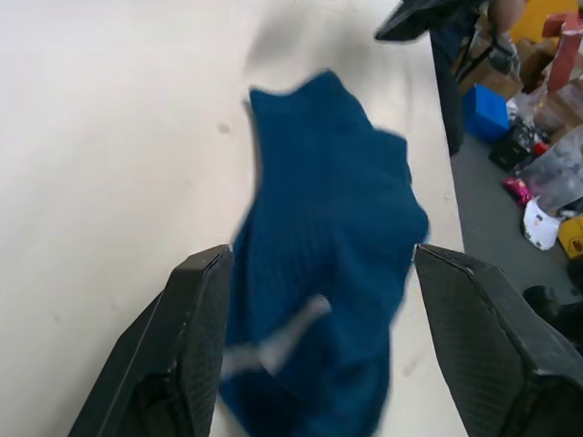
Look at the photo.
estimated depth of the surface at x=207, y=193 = 6.9 in
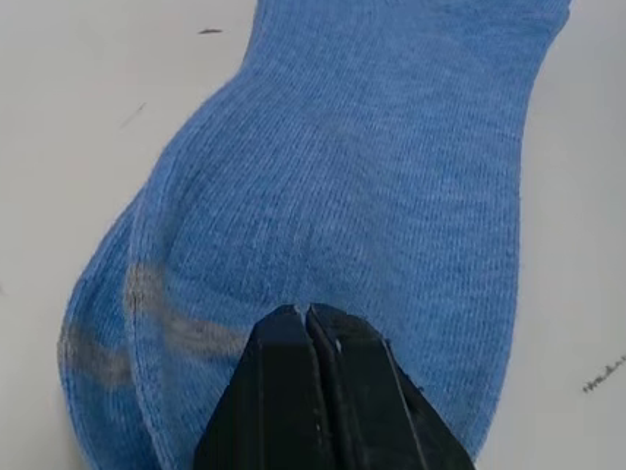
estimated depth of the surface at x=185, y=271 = 4.1 in
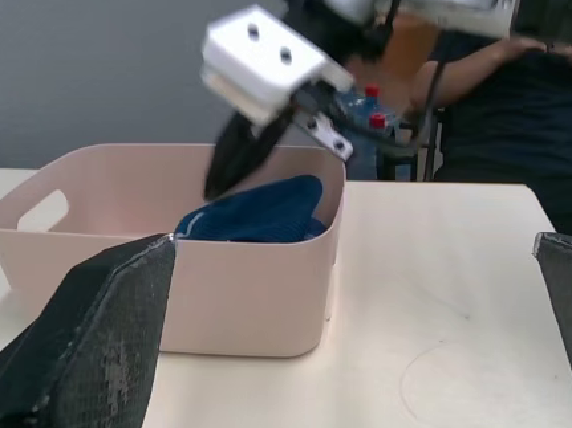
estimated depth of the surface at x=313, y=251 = 12.1 in
